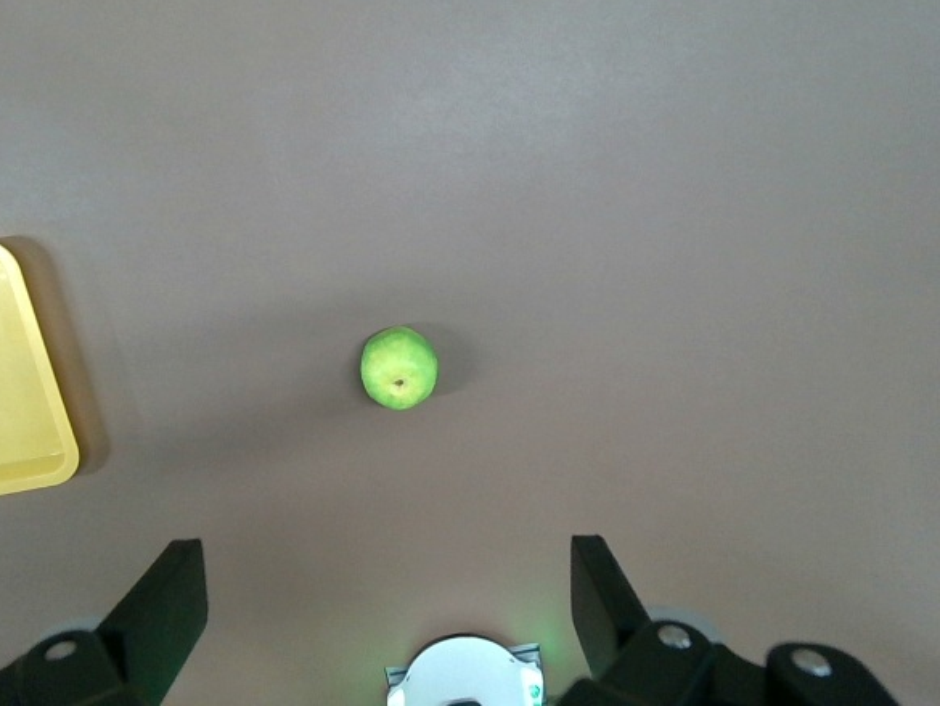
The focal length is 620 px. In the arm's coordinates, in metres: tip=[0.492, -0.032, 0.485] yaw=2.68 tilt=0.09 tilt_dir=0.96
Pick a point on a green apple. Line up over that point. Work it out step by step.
Green apple: at (399, 359)
Where the gripper would land: (420, 282)
Gap right in the picture ~ -0.019 m
Gap up in the picture ~ -0.064 m
Picture right, in the arm's axes = (cos(yaw), sin(yaw)) = (cos(2.68), sin(2.68)) = (-0.895, 0.445)
Picture up, in the arm's axes = (-sin(yaw), cos(yaw)) = (-0.445, -0.895)
Move = gap right * picture right + gap up * picture up = -0.019 * (-0.895, 0.445) + (-0.064) * (-0.445, -0.895) = (0.045, 0.049) m
Target = tip + move = (0.492, -0.032) + (0.045, 0.049) = (0.537, 0.017) m
Length of the move = sqrt(0.045**2 + 0.049**2) = 0.067 m
Lined up before the move (within 0.02 m)? 0.067 >= 0.02, so no
